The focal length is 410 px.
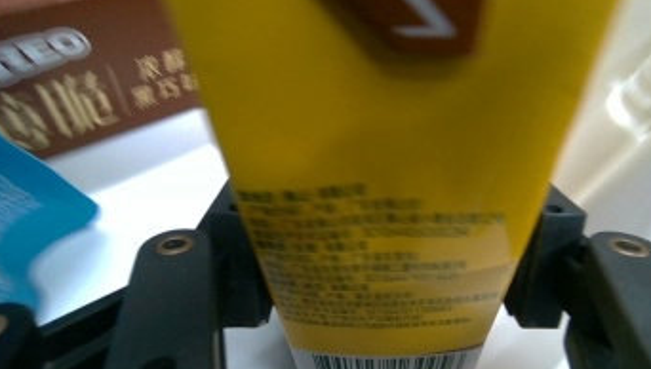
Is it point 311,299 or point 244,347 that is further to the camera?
point 244,347

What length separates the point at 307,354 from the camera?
0.084m

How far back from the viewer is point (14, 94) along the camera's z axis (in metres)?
0.127

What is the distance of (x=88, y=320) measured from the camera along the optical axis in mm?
66

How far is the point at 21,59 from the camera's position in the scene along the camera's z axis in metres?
0.121

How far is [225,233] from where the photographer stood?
0.080 meters

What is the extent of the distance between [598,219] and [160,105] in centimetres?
14.7

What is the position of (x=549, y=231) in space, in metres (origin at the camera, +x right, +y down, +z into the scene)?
(0.040, 0.008, 0.071)

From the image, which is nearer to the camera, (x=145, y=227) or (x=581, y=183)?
(x=581, y=183)

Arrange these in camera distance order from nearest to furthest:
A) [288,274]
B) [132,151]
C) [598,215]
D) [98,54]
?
[288,274]
[598,215]
[98,54]
[132,151]

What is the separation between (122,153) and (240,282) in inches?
3.78

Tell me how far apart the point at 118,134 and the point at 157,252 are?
0.101m

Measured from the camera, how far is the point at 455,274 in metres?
0.061

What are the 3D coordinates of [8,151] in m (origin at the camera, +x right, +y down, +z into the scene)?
(-0.068, -0.007, 0.093)

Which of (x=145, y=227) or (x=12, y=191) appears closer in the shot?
(x=12, y=191)

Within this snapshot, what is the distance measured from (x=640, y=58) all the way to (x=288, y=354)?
11.7 cm

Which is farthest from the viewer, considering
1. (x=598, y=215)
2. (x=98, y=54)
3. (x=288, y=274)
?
(x=98, y=54)

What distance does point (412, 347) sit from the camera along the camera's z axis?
7.8 cm

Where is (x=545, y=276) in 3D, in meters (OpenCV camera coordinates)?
(0.041, 0.017, 0.075)

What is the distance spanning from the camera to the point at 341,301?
2.63 inches

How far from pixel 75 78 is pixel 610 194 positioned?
154mm

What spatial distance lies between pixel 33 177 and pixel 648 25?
0.503 ft

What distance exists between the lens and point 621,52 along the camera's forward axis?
0.099 meters
